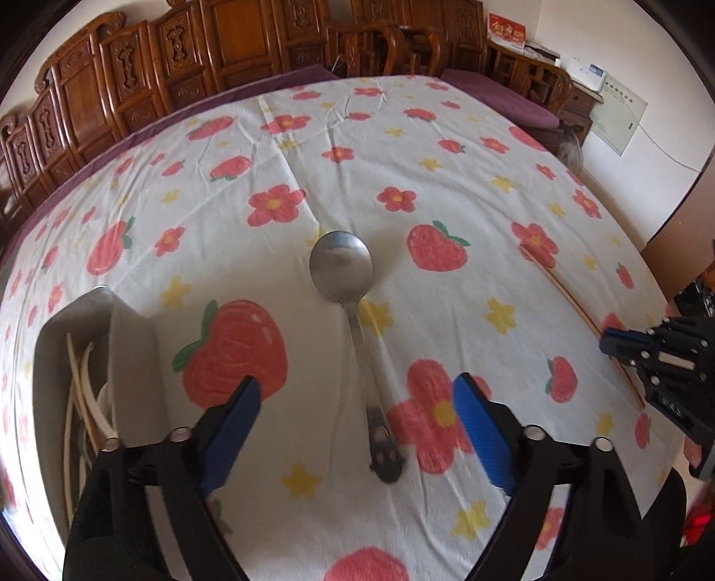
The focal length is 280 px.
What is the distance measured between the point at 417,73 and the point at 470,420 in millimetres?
860

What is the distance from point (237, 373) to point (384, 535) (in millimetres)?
133

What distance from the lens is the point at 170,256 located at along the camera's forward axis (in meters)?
0.202

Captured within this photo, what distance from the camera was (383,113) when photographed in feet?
1.070

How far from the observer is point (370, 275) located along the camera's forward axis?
18.5 cm

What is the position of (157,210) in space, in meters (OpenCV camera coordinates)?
(-0.223, -0.105, 0.233)

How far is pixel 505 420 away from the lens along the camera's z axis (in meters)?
0.076

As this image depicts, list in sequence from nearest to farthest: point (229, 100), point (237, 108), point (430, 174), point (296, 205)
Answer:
1. point (296, 205)
2. point (430, 174)
3. point (237, 108)
4. point (229, 100)

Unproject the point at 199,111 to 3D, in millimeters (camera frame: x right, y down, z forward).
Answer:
(-518, -635, 625)

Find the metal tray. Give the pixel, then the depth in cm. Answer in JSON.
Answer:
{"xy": [134, 357], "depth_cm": 12.8}

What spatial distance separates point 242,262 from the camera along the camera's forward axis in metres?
0.198

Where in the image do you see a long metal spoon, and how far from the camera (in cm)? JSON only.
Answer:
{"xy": [341, 268], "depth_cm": 17.9}

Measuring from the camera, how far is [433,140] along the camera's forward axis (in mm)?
291

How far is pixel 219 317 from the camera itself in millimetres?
176

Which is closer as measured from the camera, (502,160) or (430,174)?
(430,174)

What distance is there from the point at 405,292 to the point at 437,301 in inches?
0.91

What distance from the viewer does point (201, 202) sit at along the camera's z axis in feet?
0.768

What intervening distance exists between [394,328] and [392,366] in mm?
25

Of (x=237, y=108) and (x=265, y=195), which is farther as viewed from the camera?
(x=237, y=108)
